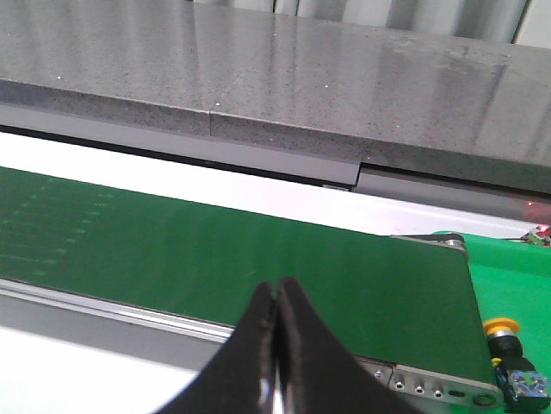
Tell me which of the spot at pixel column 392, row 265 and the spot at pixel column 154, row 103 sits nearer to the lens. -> the spot at pixel column 392, row 265
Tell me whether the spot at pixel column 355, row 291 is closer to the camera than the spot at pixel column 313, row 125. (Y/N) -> Y
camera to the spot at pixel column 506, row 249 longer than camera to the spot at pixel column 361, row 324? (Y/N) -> Y
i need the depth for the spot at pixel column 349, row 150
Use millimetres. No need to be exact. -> 586 millimetres
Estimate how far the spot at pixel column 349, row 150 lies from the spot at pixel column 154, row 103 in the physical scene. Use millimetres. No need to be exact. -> 283 millimetres
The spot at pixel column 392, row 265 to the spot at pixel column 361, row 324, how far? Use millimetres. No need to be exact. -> 82 millimetres
